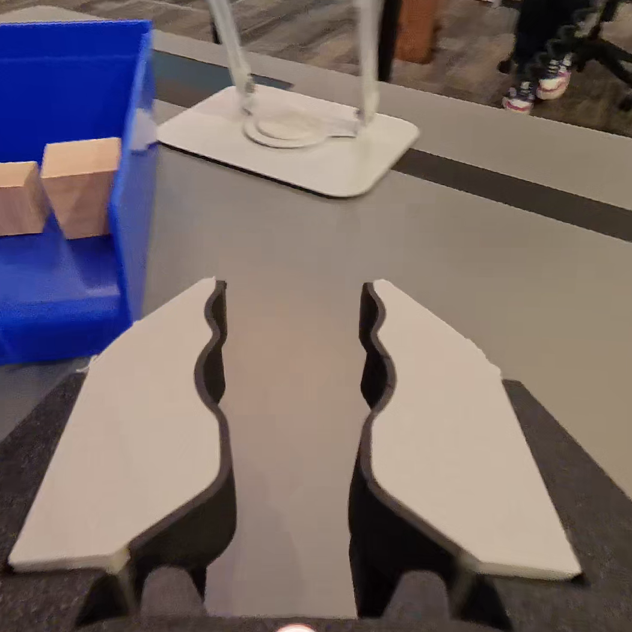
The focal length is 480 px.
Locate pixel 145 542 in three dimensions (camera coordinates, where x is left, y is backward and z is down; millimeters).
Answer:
(23, -62, 30)

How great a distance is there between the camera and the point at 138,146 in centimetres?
28.8

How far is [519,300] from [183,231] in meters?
0.246

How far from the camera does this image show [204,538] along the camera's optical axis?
7.0cm

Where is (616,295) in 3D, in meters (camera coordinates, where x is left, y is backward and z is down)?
(-0.201, -0.337, -0.014)

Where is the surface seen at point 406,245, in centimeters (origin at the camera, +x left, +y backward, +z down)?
(-6.6, -36.7, -5.3)

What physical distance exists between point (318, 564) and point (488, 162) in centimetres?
38.8

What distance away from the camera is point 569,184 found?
435 millimetres

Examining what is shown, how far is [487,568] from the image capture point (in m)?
0.062

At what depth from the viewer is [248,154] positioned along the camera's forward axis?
0.446m

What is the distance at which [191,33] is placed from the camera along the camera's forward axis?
2.897 metres

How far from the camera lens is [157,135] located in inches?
18.30

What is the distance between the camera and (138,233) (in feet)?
0.932

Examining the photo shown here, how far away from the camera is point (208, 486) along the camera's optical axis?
0.069 meters
